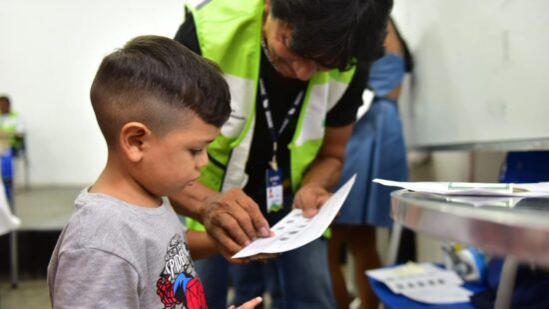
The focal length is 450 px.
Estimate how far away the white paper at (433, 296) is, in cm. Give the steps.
Edges: (404, 296), (472, 292)
Real span ≈ 17.4 cm
Span in the image = sqrt((472 - 404)^2 + (296 - 292)^2) = 68 px
Distance = focal length * real span / span in the image = 450 * 17.4 / 68 = 115.1 cm
